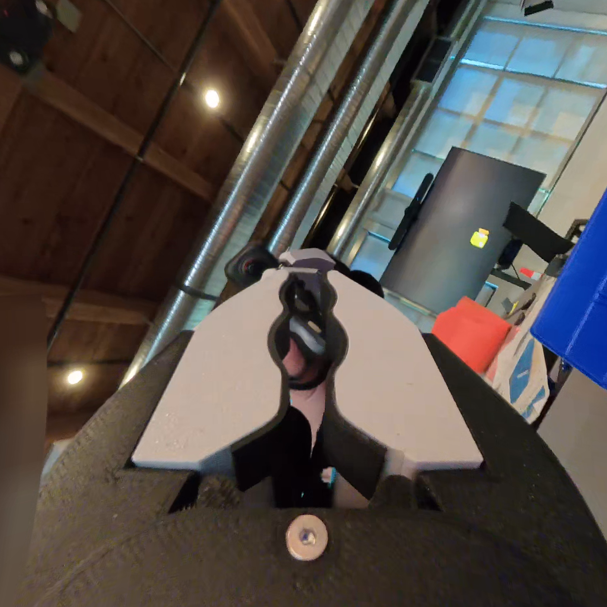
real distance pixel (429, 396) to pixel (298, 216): 3.60m
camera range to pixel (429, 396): 0.08m
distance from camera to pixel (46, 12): 1.37m
